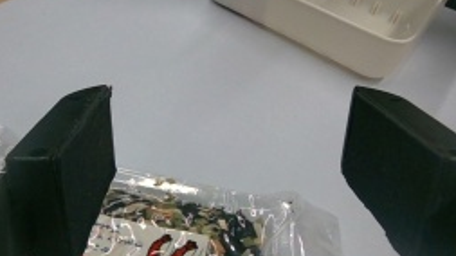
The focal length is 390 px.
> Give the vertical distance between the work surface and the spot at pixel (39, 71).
0 millimetres
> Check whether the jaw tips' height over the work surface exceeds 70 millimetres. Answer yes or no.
Yes
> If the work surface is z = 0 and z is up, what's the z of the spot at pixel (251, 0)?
29 millimetres
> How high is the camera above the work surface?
227 millimetres
